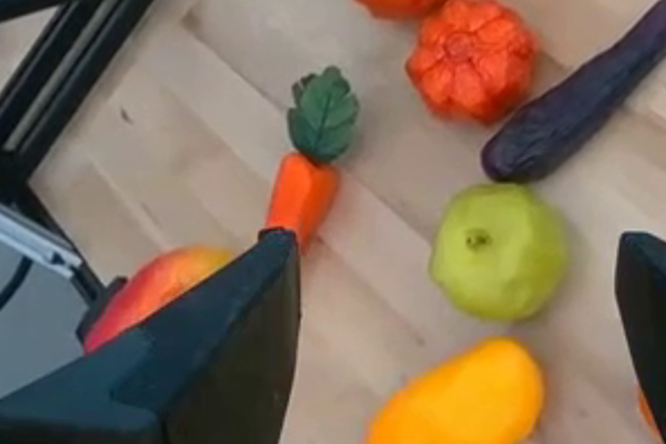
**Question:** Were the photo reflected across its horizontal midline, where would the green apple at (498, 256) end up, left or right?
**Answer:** right

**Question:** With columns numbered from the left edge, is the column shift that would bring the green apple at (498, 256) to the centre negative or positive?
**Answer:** negative

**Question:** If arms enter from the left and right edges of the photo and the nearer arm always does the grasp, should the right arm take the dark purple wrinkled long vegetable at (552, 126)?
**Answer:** yes

